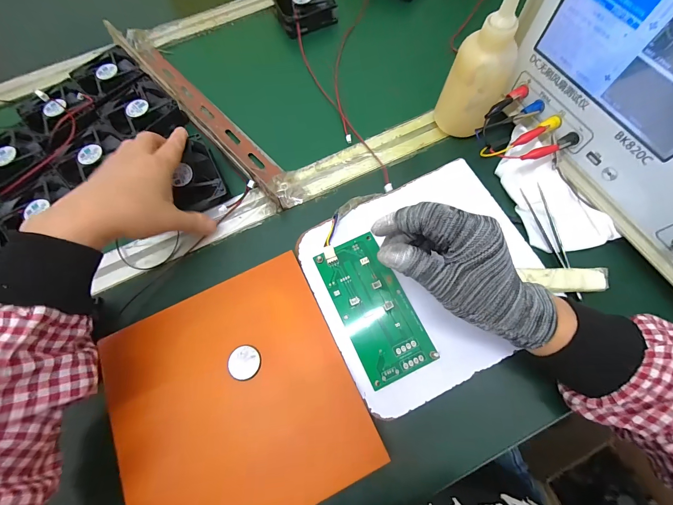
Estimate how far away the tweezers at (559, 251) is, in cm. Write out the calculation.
Edges: (521, 189), (567, 294)
Physical size parallel to the image plane ≈ 11.5 cm
Apparent size = √((567 − 521)² + (294 − 189)²) = 115 px
Focal length ≈ 300 px
Distance from the camera = focal length × physical size / apparent size = 300 × 11.5 / 115 = 30.0 cm
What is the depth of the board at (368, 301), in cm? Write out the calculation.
Edges: (340, 244), (408, 374)
Physical size parallel to the image plane ≈ 13.9 cm
Apparent size = √((408 − 340)² + (374 − 244)²) = 147 px
Distance from the camera = focal length × physical size / apparent size = 300 × 13.9 / 147 = 28.4 cm
